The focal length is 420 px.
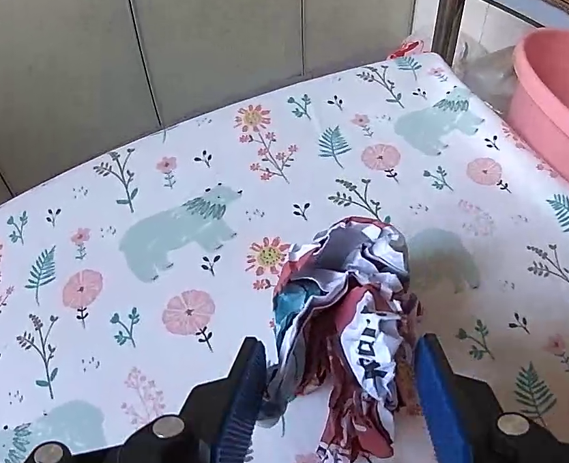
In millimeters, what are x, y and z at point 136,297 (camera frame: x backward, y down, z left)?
(-180, 29, 67)

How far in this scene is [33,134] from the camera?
778mm

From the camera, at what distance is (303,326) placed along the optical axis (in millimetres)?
116

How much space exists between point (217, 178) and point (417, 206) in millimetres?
104

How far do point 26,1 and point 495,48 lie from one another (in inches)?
41.41

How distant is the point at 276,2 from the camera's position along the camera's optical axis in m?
0.872

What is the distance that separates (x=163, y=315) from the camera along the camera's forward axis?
0.573ft

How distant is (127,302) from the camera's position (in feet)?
0.586

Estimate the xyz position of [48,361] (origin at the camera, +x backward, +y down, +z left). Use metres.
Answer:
(-0.161, 0.056, 0.107)

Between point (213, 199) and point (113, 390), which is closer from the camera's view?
point (113, 390)

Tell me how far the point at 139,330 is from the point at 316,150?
5.22 inches

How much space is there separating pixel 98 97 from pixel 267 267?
31.73 inches

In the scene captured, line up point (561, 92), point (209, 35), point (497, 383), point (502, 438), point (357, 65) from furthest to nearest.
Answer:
point (357, 65) > point (209, 35) > point (561, 92) > point (497, 383) > point (502, 438)

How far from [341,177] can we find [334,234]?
95 millimetres

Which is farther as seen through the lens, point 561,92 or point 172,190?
point 561,92

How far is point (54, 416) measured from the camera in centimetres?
14.6

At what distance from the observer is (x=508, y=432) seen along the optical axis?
6.8 centimetres

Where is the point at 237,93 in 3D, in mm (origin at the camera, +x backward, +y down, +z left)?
(-1013, -342, 123)

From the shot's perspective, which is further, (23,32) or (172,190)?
(23,32)

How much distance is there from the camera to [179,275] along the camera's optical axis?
0.186 metres

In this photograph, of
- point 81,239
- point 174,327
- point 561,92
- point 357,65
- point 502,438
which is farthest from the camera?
point 357,65

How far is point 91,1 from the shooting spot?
0.664m

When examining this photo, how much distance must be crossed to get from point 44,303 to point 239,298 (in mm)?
99
